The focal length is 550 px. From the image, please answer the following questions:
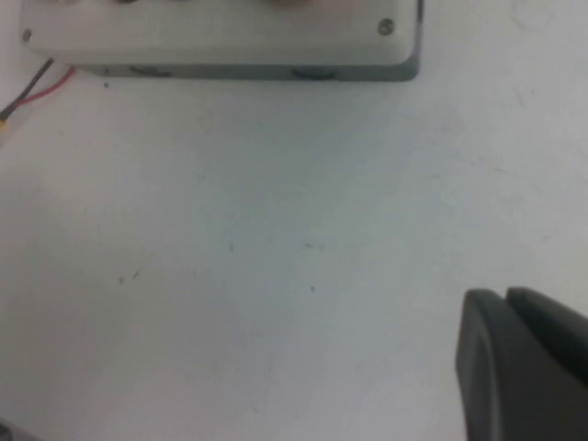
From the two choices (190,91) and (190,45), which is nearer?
(190,45)

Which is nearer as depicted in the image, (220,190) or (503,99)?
(503,99)

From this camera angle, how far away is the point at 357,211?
0.300 meters

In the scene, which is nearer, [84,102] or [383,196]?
[383,196]

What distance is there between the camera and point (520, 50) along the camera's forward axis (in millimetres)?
271

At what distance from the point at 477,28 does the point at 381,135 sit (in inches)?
2.70

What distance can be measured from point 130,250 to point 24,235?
85mm

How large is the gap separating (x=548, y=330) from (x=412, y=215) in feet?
0.684

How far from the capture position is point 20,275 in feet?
1.250

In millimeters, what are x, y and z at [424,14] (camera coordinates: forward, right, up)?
(285, 70, 108)

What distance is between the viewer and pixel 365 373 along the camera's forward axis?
0.300m

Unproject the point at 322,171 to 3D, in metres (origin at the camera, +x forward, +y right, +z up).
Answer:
(0.307, 0.020, 0.031)

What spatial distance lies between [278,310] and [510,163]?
0.145 metres

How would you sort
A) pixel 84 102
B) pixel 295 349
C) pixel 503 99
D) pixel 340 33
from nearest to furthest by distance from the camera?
pixel 340 33 → pixel 503 99 → pixel 295 349 → pixel 84 102

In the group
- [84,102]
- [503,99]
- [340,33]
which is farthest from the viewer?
[84,102]

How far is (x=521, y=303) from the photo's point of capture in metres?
0.100

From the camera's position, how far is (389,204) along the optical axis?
29.4 centimetres

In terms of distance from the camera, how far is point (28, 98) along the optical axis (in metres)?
0.377

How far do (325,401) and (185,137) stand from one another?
0.576ft

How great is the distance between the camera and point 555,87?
26.6 centimetres

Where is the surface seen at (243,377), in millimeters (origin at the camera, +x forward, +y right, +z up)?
(324, -25, -88)

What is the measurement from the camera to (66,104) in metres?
0.368
